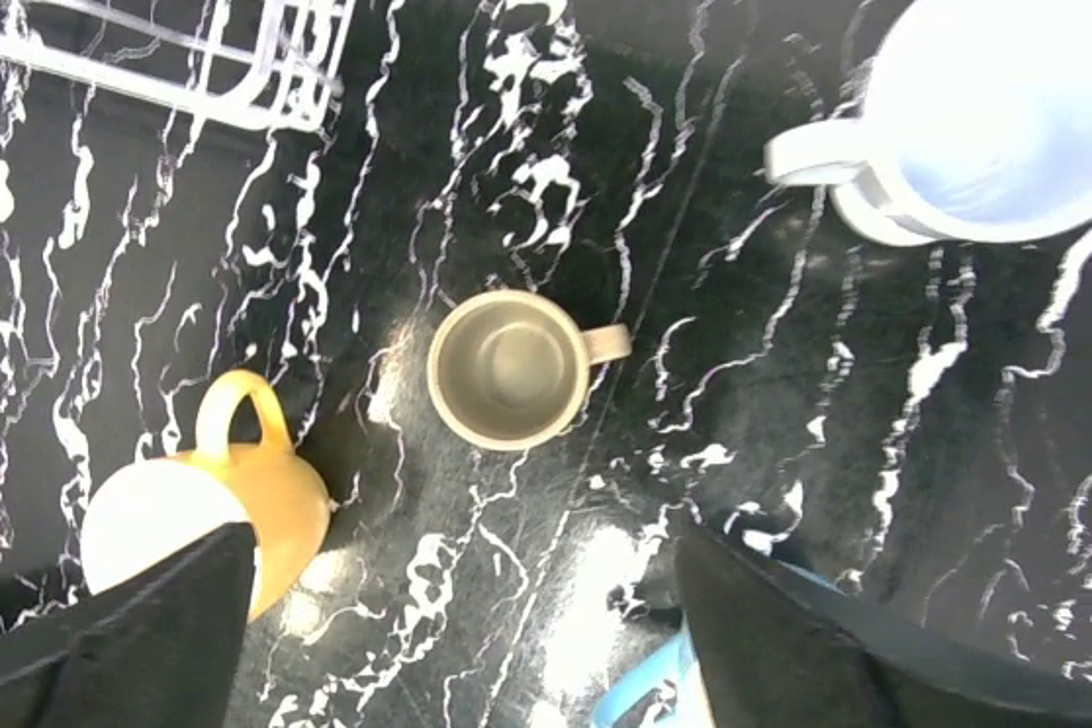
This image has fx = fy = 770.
How far is the mug @ (511, 357) from me, looking through this camera (centimetres)? Leave out the unit.
=> 37
What gripper opening do I need for the mug @ (511, 357) (centimetres)? Leave out the unit.
=> 7
